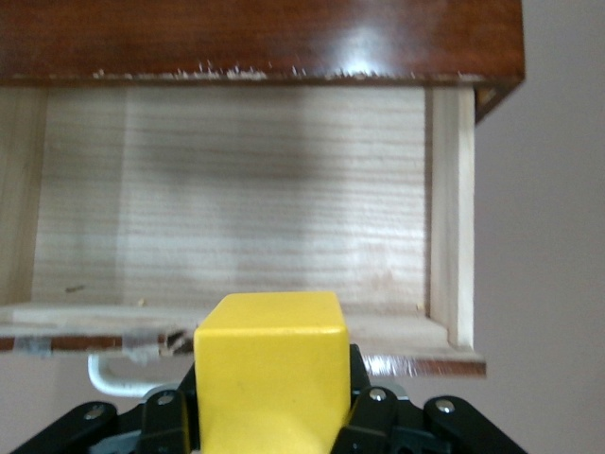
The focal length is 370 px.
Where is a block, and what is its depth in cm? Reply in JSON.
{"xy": [271, 370], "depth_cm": 11.5}
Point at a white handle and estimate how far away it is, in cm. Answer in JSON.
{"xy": [125, 388], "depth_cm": 31.0}
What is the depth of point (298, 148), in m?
0.283
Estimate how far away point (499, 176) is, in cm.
38.7
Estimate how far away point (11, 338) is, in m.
0.209
